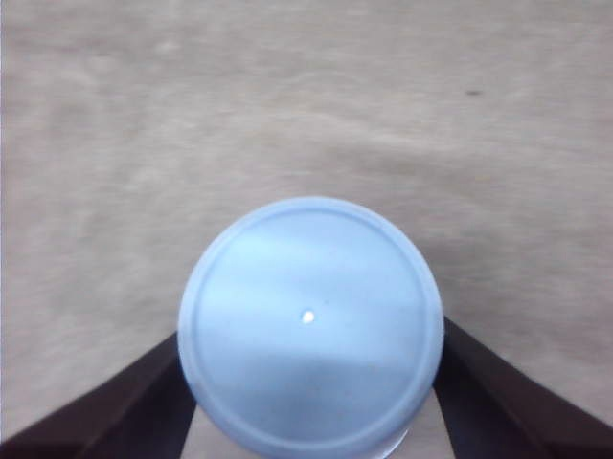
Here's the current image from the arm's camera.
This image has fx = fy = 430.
What's the depth to the spot at x=288, y=221? Roughly is fine. -> 98 mm
How much distance lies between the spot at x=390, y=55 and the spot at x=314, y=32, point to point? Roughly is fine. -> 49 mm
Looking at this photo, what's the depth of the spot at x=314, y=32? Roughly is fine. -> 263 mm
The spot at x=498, y=300 or the spot at x=301, y=350: which one is farther away from the camera? -> the spot at x=498, y=300
For this image, determine the depth of the spot at x=390, y=55. Roughly is fine. -> 251 mm
Camera distance of the spot at x=142, y=40? Roughly is fine. -> 274 mm
is the camera less than 200 mm away from the spot at x=96, y=120
Yes or no? -> no
